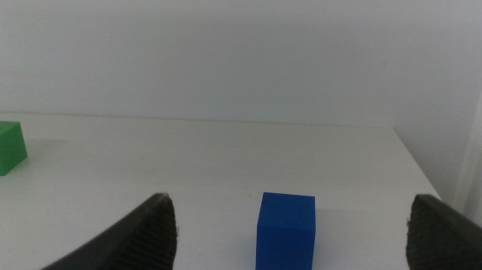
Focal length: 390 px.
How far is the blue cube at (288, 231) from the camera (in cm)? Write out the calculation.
Real size ~ 4.9 cm
Opposite edges: (257, 230), (315, 233)
Size in the image = sqrt((315 - 257)**2 + (233 - 230)**2) = 58 px
Distance from the camera = focal length * real size / size in the image = 390 * 4.9 / 58 = 32.9 cm
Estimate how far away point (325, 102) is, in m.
0.651
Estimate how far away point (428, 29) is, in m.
0.603
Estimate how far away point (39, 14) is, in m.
0.599
